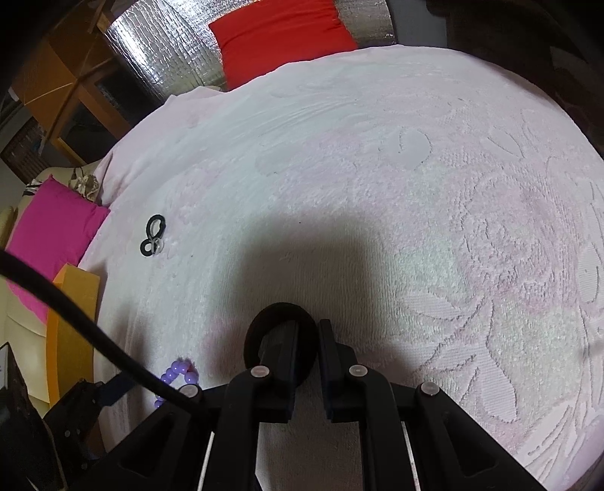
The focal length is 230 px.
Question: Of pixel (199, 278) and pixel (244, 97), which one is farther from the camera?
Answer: Pixel (244, 97)

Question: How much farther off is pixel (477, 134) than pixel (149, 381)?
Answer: 3.8 inches

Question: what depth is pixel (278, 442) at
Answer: 3.9 inches

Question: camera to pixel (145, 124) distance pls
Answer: 17.4 inches

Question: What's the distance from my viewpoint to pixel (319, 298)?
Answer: 5.1 inches

